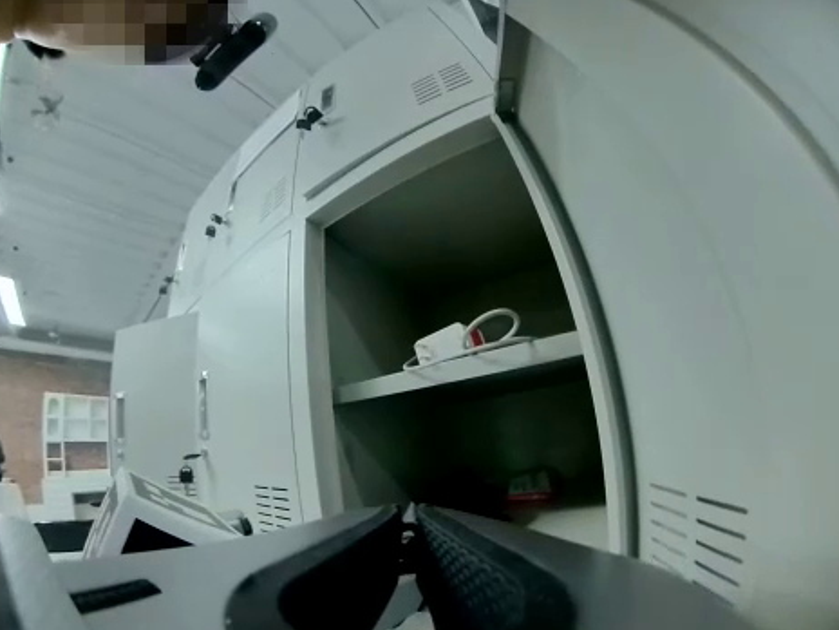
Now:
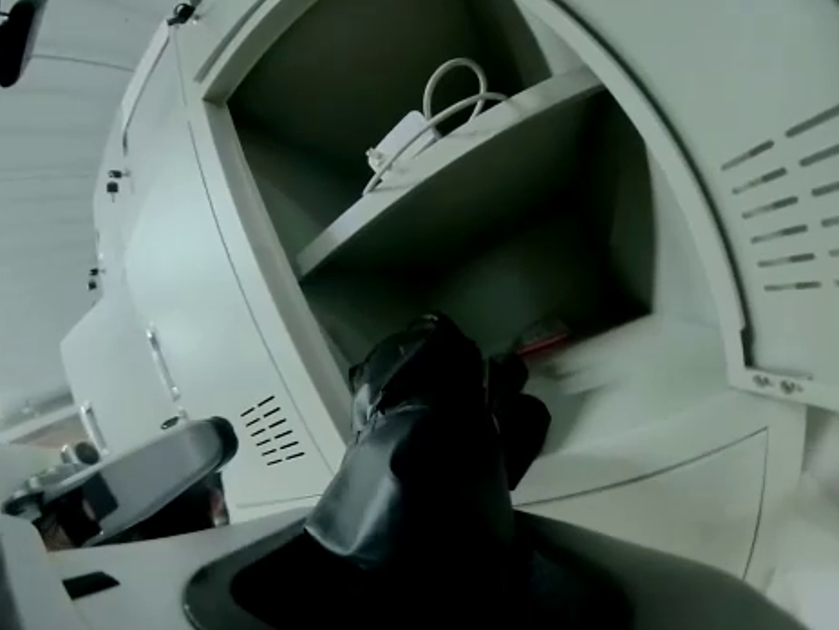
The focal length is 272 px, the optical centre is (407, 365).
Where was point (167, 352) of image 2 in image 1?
[210, 399]
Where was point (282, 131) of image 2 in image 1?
[364, 253]
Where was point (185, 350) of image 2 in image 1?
[227, 411]
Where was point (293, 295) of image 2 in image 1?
[327, 423]
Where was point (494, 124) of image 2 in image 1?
[513, 358]
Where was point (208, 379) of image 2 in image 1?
[238, 445]
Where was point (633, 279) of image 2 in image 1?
hidden
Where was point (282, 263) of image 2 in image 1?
[327, 393]
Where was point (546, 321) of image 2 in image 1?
[535, 473]
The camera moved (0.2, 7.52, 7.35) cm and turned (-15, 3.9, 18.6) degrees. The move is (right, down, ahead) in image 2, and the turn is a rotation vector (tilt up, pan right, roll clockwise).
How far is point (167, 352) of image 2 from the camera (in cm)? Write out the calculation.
Match in image 1: (210, 399)
Lens distortion: too large to triangulate
Depth by eye: about 28.9 cm
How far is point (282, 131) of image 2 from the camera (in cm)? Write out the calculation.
Match in image 1: (364, 253)
Lens distortion: too large to triangulate
Depth by eye: about 29.2 cm
